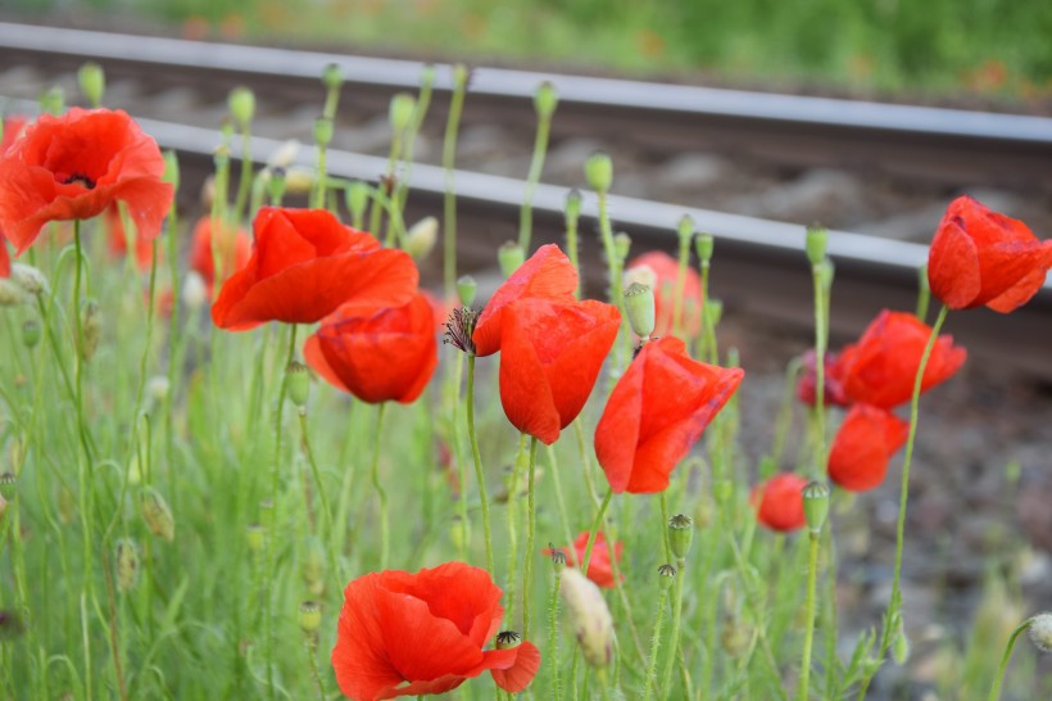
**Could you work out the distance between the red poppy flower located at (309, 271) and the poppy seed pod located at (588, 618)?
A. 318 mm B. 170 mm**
B

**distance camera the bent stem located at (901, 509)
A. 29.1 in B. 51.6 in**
A

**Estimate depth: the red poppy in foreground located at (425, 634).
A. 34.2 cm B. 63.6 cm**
B

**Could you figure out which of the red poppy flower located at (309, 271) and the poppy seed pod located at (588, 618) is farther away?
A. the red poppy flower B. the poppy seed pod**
A

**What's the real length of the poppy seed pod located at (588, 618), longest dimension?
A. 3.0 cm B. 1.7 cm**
A

